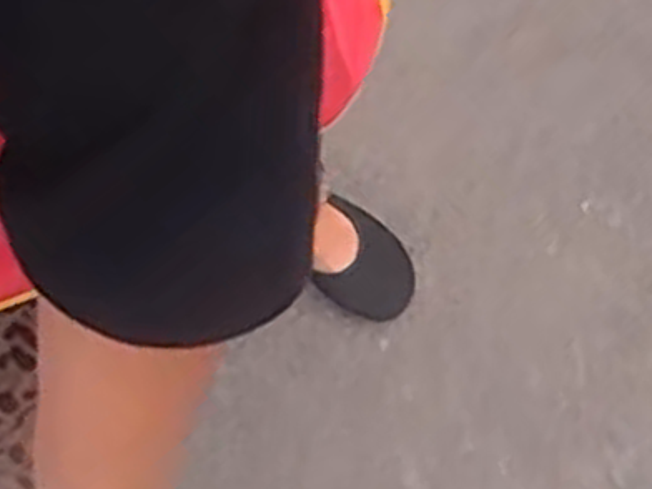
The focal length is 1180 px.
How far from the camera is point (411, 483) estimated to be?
1.217 meters

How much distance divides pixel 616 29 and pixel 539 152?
19.1 cm

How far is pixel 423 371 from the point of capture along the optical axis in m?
1.242

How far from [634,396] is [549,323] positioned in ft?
0.380

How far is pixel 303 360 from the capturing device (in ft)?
4.089

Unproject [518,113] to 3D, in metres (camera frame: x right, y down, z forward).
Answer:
(0.215, -0.146, 1.299)

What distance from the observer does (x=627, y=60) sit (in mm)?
1333

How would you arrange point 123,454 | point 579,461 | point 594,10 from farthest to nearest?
point 594,10
point 579,461
point 123,454

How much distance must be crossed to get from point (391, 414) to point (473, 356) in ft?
0.341

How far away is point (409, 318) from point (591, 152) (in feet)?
0.910

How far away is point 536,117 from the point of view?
1301mm

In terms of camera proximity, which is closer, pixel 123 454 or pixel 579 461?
pixel 123 454

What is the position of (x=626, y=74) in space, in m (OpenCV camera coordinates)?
(0.347, -0.196, 1.327)

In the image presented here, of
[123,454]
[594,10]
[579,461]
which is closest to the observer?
[123,454]

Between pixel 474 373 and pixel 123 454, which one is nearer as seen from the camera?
pixel 123 454

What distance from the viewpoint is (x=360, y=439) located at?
123.1 centimetres

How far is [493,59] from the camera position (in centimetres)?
131.3

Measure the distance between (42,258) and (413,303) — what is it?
0.851 m

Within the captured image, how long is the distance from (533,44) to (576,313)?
318 mm

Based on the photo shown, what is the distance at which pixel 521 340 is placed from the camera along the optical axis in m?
1.242

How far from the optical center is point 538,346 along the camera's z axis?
1240 millimetres

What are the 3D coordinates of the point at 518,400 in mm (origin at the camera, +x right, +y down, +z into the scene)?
(201, 162, 1230)
